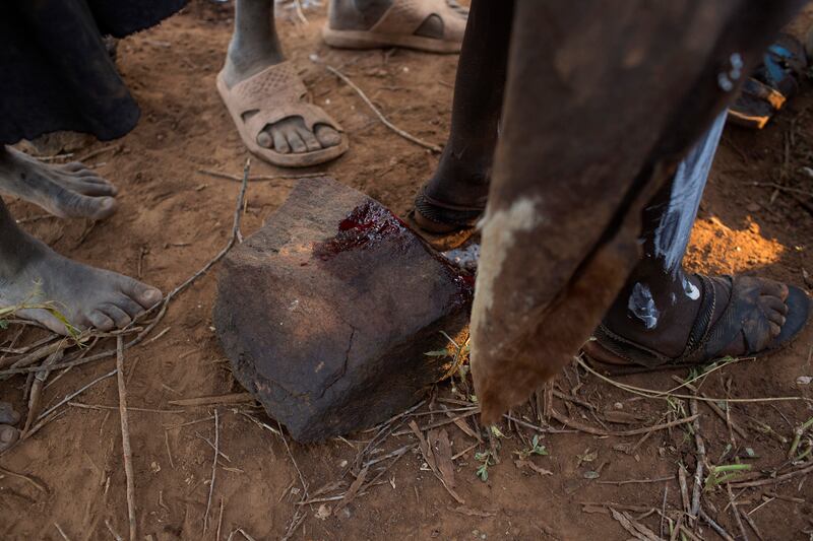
distance from camera to the brown rubber sandal located at [275, 108], in millimetres? Number only.
1125
what is distance of the dry twig located at [212, 469] to the camera
(Unit: millimetres) Number only.
757
How far back from the lens is the large gray rock located at [336, 312], in millimetres? Number only.
745
Depth estimate for the point at [181, 262], please. (Unit: millimetres) Number only.
958
